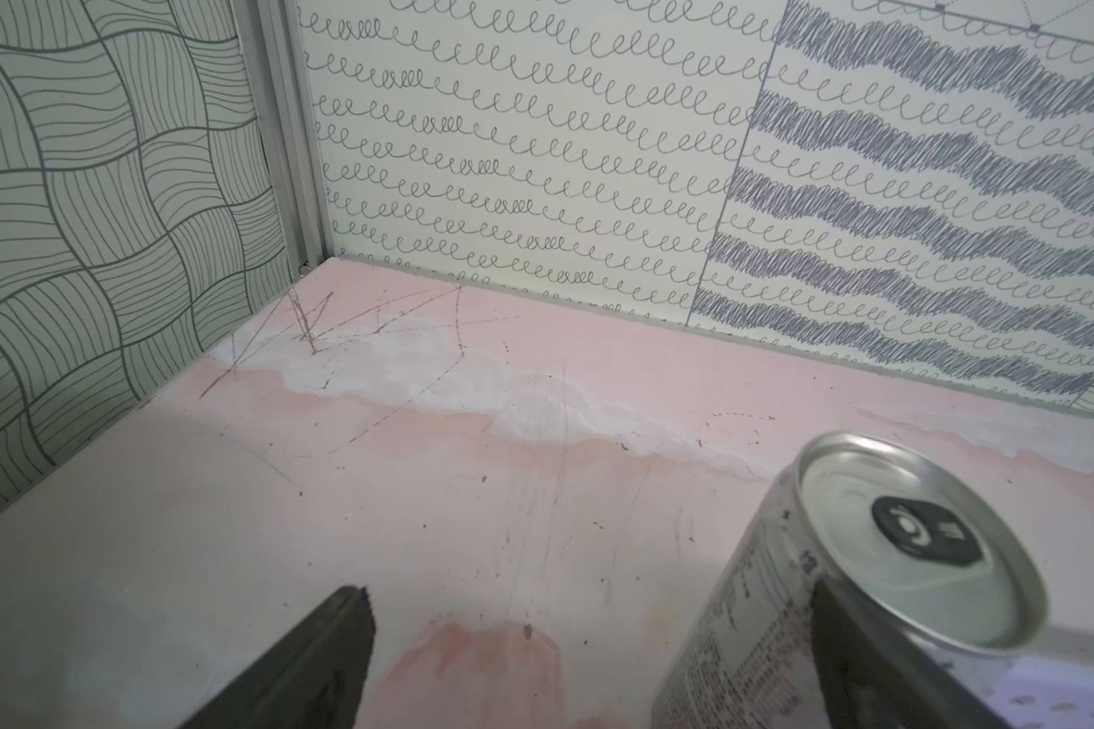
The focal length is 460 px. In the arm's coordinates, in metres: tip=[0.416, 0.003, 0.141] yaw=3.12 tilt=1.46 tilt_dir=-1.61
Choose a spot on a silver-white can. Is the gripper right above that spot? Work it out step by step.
Silver-white can: pixel (867, 512)
Going straight down, the gripper lands: below the picture
Gap right in the picture ≈ 0.065 m
Gap up in the picture ≈ 0.019 m
Picture right, in the arm's axes = (cos(yaw), sin(yaw)) = (cos(3.12), sin(3.12)) = (-1.000, 0.022)
Picture up, in the arm's axes = (-sin(yaw), cos(yaw)) = (-0.022, -1.000)
Move = gap right × picture right + gap up × picture up = 0.065 × (-1.000, 0.022) + 0.019 × (-0.022, -1.000) = (-0.065, -0.018) m
New position = tip + move = (0.416, 0.003) + (-0.065, -0.018) = (0.351, -0.015) m
Distance to move = √((-0.065)² + (-0.018)²) = 0.067 m
Lined up (within 0.02 m)? 0.067 ≥ 0.02, so no
